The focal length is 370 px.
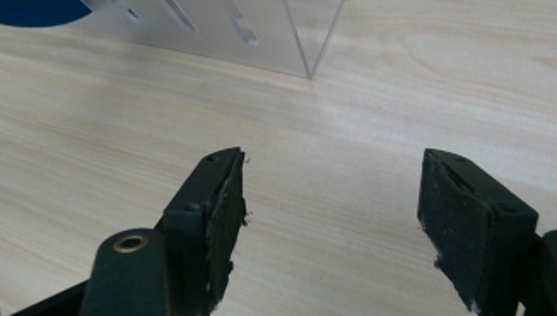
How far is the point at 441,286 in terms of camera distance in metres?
0.158

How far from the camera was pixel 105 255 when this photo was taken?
0.066 meters

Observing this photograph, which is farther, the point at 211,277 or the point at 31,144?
the point at 31,144

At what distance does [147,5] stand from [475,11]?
181 mm

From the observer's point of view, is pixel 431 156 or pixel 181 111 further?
pixel 181 111

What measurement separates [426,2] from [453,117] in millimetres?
76

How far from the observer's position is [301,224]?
184mm

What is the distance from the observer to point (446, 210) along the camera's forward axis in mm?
85

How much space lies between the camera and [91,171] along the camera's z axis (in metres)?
0.229

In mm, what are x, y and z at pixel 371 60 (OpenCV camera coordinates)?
(53, -55, 206)

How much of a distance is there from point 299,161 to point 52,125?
0.170 meters

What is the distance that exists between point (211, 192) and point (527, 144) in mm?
161

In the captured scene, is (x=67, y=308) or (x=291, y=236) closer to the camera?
(x=67, y=308)

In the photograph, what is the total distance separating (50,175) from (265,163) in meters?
0.138

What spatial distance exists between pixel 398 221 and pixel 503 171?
54 mm

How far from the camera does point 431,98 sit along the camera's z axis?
0.621 feet

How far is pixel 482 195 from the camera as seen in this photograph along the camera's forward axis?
0.073m

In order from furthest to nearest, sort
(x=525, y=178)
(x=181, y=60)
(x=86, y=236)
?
(x=181, y=60)
(x=86, y=236)
(x=525, y=178)

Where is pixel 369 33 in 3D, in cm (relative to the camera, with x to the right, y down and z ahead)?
(5.4, -7.3, 21.3)

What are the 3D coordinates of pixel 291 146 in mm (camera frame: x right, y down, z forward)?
(7, -7, 201)

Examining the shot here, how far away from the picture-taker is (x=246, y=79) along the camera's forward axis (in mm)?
224

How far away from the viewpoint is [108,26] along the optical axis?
252 millimetres

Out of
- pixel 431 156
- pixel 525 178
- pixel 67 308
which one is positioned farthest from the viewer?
pixel 525 178
